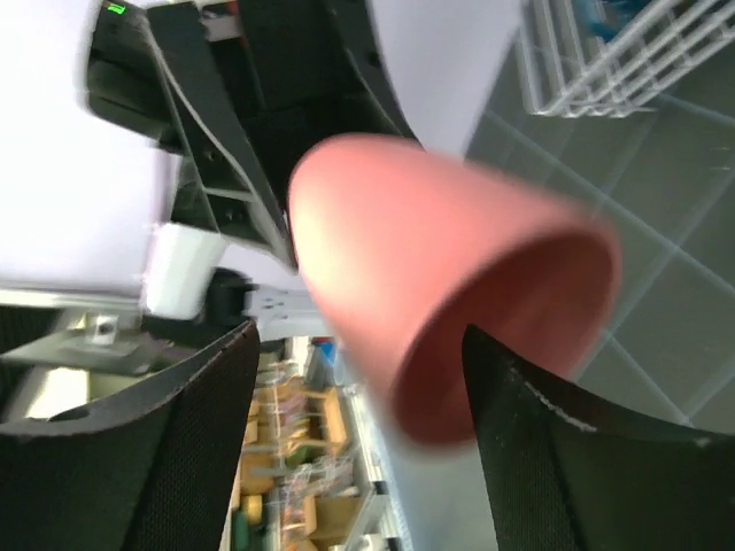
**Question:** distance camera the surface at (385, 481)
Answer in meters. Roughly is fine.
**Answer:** 0.93

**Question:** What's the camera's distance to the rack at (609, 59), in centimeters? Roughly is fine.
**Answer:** 35

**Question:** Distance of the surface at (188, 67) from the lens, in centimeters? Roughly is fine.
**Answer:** 18

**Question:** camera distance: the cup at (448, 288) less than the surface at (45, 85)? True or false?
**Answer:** true

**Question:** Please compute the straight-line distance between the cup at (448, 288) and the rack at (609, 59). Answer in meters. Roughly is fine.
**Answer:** 0.36

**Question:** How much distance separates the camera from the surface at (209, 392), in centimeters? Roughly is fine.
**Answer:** 10

